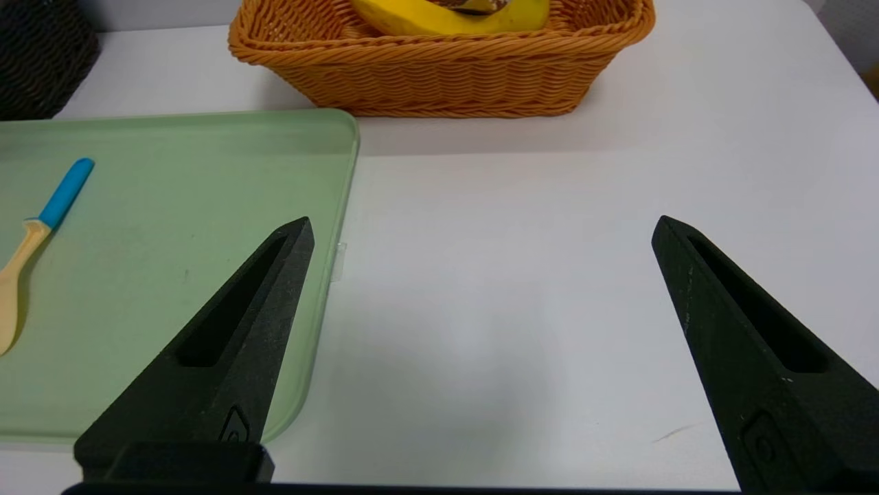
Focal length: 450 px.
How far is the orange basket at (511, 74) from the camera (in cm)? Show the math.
True size ≈ 25.1 cm
Edge pixels: (238, 58), (612, 58)
Size in pixels = 612 - 238 = 374 px
Depth = focal length × true size / size in pixels = 450 × 25.1 / 374 = 30.2 cm
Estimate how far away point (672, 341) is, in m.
0.25
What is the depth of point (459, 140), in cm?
36.1
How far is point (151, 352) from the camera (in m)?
0.28
